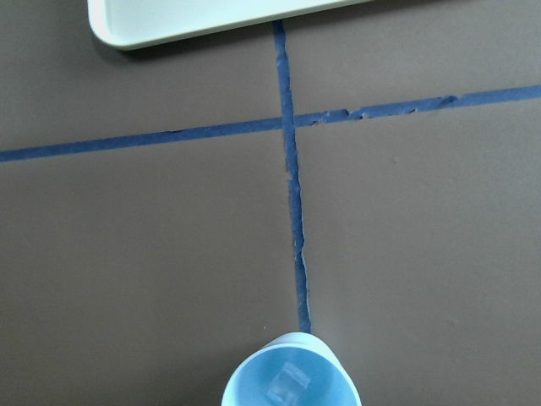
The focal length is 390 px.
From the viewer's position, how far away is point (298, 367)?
0.29m

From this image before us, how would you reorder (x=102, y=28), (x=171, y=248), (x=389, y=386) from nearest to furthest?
(x=389, y=386) < (x=171, y=248) < (x=102, y=28)

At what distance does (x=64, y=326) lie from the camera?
0.32 meters

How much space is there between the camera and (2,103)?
13.78 inches

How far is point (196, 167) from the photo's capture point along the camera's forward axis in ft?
1.06

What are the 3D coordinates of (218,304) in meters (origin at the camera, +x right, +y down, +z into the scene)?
(-0.042, 0.081, 0.307)

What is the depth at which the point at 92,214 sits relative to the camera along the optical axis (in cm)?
32.8

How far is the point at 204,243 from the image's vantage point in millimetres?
314

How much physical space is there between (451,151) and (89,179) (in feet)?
0.97

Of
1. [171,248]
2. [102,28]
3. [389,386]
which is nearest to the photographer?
[389,386]

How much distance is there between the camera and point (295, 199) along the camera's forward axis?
0.31 metres

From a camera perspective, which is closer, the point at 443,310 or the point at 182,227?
the point at 443,310

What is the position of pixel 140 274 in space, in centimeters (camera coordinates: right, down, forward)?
(-10.6, 5.9, 31.7)

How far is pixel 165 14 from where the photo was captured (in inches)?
13.33

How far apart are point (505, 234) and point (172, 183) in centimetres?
26.0

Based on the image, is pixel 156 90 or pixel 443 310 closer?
pixel 443 310

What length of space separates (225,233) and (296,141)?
0.09 m

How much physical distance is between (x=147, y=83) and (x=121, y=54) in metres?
0.04

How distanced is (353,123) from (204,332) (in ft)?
0.66

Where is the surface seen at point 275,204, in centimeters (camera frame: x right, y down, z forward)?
(0.4, 0.2, 31.0)

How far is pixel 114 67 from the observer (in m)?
0.34

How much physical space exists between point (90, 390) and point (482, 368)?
29.8 centimetres
